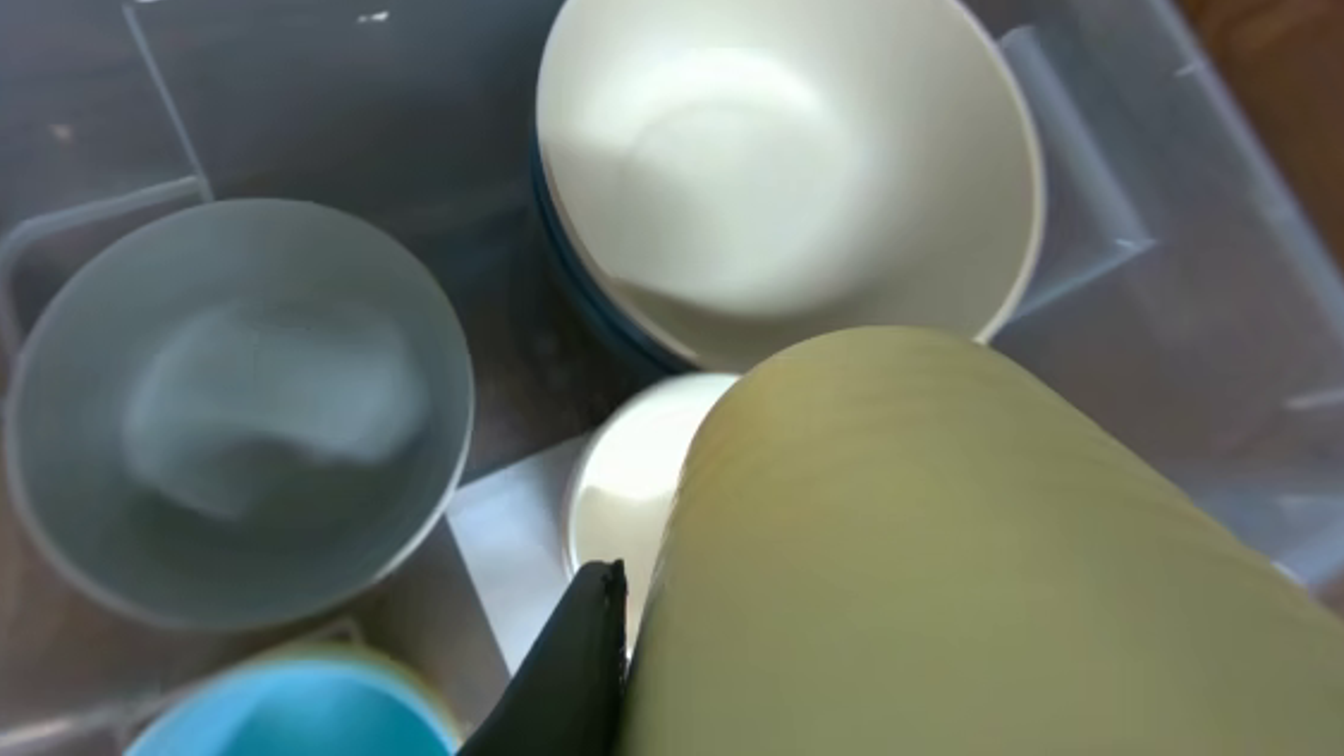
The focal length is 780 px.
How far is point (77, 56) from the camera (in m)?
0.297
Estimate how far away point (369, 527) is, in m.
0.249
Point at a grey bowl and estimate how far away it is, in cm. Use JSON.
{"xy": [245, 393], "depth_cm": 25.7}
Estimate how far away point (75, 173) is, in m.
0.288
